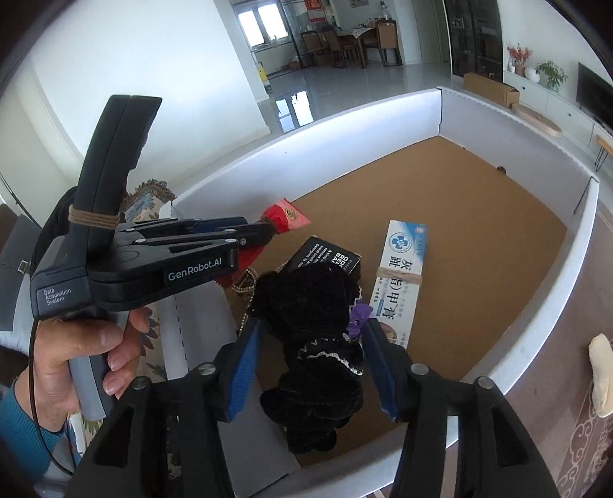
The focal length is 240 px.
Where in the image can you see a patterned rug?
(575, 421)

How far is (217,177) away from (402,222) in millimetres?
196

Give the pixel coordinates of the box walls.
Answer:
(536, 307)

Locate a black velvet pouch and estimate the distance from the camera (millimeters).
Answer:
[310, 337], 123 millimeters

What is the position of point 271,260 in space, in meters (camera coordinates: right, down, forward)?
(-0.043, -0.003, 0.260)

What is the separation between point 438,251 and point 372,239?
7.2 cm

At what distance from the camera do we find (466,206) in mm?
236

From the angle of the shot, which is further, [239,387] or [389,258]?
[389,258]

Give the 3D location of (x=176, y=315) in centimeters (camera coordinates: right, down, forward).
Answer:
(-8.9, 3.5, 13.6)

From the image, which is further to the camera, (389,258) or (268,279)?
(389,258)

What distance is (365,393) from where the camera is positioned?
6.37 inches

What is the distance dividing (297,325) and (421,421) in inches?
3.55

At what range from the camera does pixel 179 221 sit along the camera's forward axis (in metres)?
0.164

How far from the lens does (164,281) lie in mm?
93

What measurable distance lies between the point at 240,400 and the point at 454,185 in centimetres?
32.2

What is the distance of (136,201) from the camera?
0.733 metres

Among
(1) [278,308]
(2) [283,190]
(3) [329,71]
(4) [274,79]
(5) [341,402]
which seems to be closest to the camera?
(5) [341,402]

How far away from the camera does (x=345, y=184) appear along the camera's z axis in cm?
30.2

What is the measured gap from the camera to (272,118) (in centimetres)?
197.5

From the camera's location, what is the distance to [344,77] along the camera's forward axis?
2492 mm
